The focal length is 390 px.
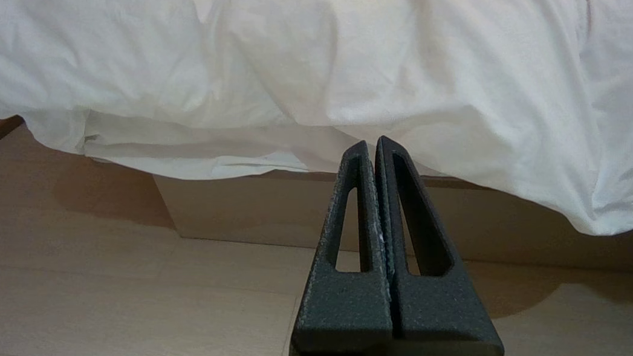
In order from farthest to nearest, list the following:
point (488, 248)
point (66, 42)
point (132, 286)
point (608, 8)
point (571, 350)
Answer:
point (132, 286), point (488, 248), point (571, 350), point (66, 42), point (608, 8)

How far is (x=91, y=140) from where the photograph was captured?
2.508 feet

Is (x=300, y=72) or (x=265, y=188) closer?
(x=300, y=72)

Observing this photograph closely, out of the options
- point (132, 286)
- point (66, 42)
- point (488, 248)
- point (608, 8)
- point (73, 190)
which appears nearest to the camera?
point (608, 8)

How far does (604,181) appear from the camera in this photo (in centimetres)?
42.6

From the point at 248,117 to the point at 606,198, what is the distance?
1.583 ft

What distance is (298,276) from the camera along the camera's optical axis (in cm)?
88.6

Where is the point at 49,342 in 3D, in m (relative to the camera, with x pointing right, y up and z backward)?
(-0.556, -0.343, -0.850)

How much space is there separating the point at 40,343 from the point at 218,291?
373 mm

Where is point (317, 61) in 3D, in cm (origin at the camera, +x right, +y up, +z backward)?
(0.2, 15.4, -51.4)

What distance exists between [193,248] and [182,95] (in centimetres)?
50.2

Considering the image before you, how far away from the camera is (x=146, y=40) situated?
0.561m

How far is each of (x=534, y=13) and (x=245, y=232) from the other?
0.728 m

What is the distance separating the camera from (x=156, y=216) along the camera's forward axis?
106.4 centimetres

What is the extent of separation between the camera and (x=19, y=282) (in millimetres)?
967

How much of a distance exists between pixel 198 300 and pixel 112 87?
0.498 m

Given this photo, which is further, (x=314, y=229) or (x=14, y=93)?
(x=314, y=229)

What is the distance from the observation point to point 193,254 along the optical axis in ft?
3.166

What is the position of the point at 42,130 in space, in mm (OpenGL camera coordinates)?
(-487, 84, -719)

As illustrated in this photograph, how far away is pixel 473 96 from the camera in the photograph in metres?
0.430

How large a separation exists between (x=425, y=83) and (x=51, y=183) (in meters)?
1.192

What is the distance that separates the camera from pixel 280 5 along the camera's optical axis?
20.34 inches

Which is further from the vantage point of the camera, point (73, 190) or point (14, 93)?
point (73, 190)
